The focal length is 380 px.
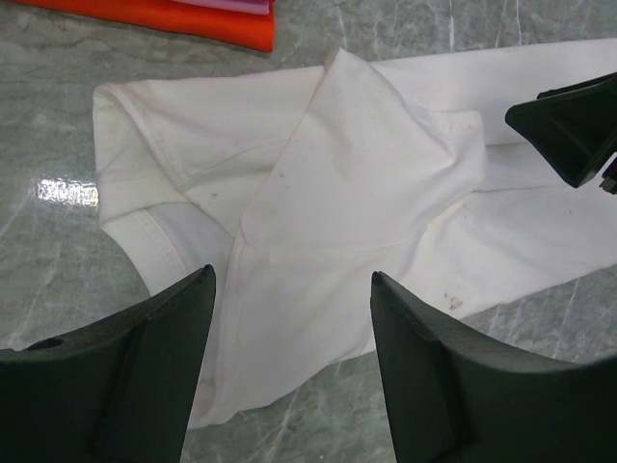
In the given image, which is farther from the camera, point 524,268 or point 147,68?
point 524,268

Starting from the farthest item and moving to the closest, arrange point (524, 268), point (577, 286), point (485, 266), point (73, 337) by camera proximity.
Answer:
point (577, 286) → point (524, 268) → point (485, 266) → point (73, 337)

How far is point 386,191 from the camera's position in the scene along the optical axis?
0.32 metres

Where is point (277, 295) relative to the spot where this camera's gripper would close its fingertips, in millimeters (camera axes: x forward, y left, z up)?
(139, 17, -29)

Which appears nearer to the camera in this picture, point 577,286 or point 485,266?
point 485,266

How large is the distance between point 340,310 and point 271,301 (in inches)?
2.37

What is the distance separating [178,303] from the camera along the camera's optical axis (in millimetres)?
108

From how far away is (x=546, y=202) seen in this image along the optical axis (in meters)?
0.42

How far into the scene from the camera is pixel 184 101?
0.26 metres

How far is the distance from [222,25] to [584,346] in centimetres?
51.5

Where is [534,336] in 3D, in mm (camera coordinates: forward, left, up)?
(412, -251, -113)

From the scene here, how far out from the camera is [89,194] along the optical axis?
9.92 inches

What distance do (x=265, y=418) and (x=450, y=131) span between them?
292 mm

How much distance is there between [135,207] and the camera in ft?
0.83

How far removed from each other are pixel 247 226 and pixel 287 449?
18.3 centimetres

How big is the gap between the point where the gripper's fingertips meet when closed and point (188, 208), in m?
0.15

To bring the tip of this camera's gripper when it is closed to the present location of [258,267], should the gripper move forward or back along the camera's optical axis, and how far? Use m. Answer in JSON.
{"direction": "forward", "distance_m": 0.134}

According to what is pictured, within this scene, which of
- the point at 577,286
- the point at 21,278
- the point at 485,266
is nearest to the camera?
the point at 21,278

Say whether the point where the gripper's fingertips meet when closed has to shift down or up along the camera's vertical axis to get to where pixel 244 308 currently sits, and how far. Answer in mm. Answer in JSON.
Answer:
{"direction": "down", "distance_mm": 37}

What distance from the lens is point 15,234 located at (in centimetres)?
23.6

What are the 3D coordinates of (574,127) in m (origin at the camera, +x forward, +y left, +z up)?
(0.252, -0.180, 0.072)

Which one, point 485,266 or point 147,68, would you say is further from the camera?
point 485,266

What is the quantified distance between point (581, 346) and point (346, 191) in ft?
1.19

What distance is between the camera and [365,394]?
33.0cm

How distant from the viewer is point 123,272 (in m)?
0.26

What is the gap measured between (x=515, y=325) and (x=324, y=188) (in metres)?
0.27

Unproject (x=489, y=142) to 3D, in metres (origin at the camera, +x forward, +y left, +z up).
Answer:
(0.388, -0.188, 0.095)
